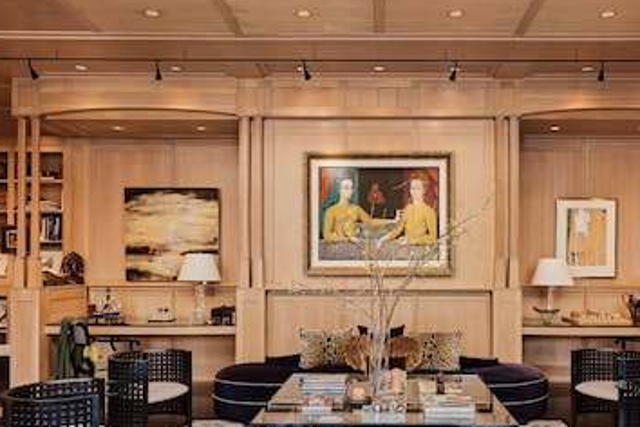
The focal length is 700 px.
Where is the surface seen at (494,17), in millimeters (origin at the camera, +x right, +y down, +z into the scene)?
(1389, -1549, 5537)

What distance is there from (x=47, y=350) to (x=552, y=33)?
5.84 meters

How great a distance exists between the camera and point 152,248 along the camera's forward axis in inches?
334

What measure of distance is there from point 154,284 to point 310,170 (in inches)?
94.4

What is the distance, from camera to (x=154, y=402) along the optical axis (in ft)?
17.4

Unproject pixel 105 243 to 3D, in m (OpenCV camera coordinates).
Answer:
(-2.56, 0.37, 8.65)

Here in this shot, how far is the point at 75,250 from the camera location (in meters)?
8.63

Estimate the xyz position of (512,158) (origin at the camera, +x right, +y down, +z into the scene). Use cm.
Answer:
(203, -58, 724)

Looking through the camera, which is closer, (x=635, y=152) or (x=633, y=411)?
(x=633, y=411)

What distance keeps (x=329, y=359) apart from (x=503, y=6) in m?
3.52

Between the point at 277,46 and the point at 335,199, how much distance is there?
1856 mm

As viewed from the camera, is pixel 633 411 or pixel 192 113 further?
pixel 192 113

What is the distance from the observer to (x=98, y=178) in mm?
8726

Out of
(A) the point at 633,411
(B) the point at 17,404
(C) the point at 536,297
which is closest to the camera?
(B) the point at 17,404

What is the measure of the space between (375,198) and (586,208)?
2.65 meters

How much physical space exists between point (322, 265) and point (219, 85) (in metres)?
2.14

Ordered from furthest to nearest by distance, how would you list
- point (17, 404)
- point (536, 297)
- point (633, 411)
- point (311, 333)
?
point (536, 297), point (311, 333), point (633, 411), point (17, 404)

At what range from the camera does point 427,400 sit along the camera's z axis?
432 centimetres

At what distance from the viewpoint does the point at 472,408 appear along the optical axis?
4.04 metres

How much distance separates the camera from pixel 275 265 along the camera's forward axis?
24.6 feet

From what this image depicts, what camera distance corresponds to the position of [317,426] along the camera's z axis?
3.95m

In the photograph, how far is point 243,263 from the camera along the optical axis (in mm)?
7355

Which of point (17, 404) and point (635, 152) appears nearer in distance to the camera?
point (17, 404)
